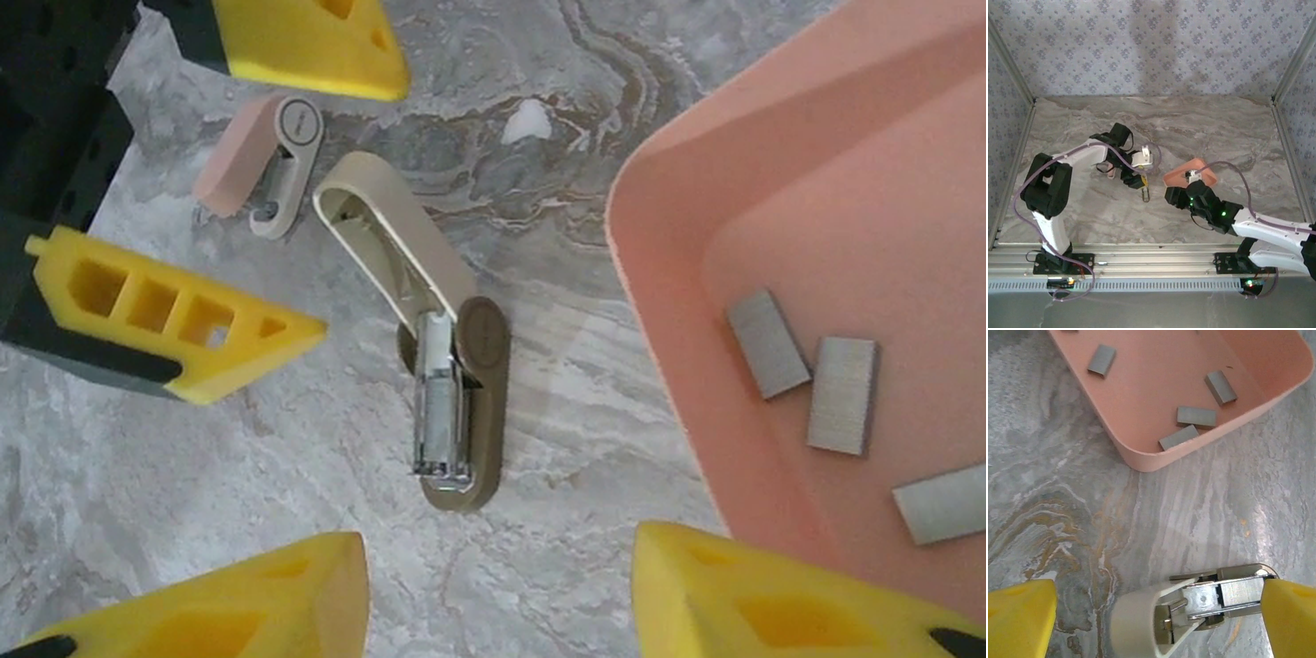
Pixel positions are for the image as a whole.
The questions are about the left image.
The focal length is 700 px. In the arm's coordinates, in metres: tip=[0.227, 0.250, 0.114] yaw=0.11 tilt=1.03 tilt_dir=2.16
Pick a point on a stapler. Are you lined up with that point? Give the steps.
Stapler: at (455, 405)
Where the gripper would land if it went straight down: (749, 577)
Offset right in the image ≈ -0.075 m
Offset up in the image ≈ 0.052 m
Image right, in the arm's axes = (cos(yaw), sin(yaw)) = (cos(0.11), sin(0.11)) = (0.994, 0.110)
Image up, in the arm's axes = (-sin(yaw), cos(yaw)) = (-0.110, 0.994)
Move = offset right · image right + offset up · image up = -0.075 · (0.994, 0.110) + 0.052 · (-0.110, 0.994) = (-0.080, 0.043) m
Target = tip + move = (0.227, 0.250) + (-0.080, 0.043) = (0.147, 0.293) m
Distance to move = √((-0.080)² + 0.043²) = 0.091 m
Lined up (within 0.02 m)? 0.091 ≥ 0.02, so no
